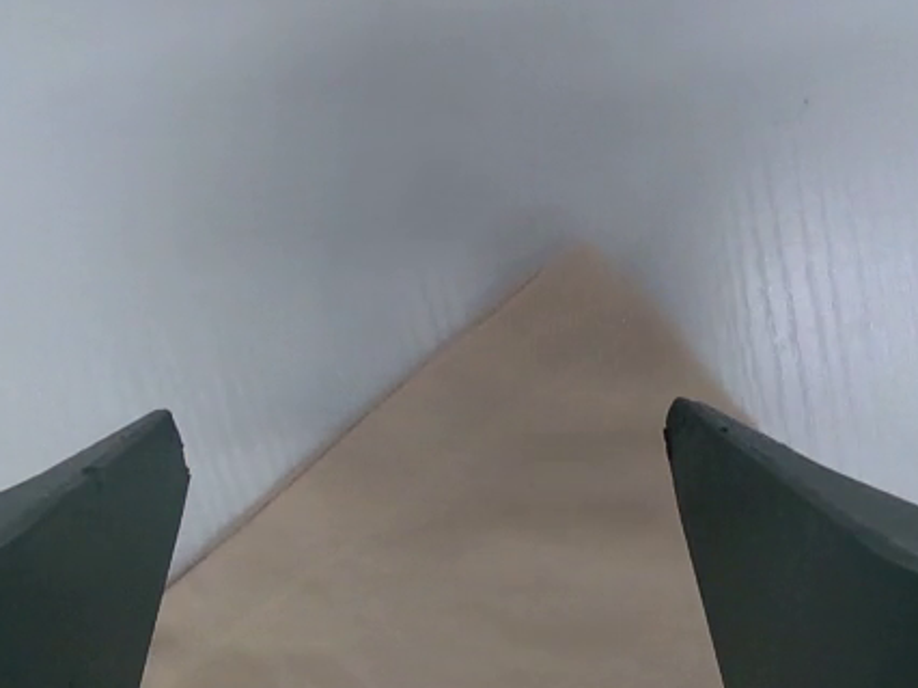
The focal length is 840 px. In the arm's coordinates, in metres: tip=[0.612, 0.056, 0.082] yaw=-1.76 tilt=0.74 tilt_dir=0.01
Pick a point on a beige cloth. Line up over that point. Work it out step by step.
Beige cloth: pixel (447, 635)
Where the gripper would land: (474, 353)
Offset right in the image ≈ -0.010 m
Offset up in the image ≈ -0.081 m
Image right, in the arm's axes = (cos(yaw), sin(yaw)) = (cos(-1.76), sin(-1.76)) = (-0.188, -0.982)
Image up, in the arm's axes = (-sin(yaw), cos(yaw)) = (0.982, -0.188)
Move = offset right × image right + offset up × image up = -0.010 × (-0.188, -0.982) + (-0.081) × (0.982, -0.188) = (-0.078, 0.025) m
Goal = tip + move = (0.612, 0.056) + (-0.078, 0.025) = (0.534, 0.081) m
Length of the move = √((-0.078)² + 0.025²) = 0.082 m
Lined up before the move (within 0.02 m)? 0.082 ≥ 0.02, so no
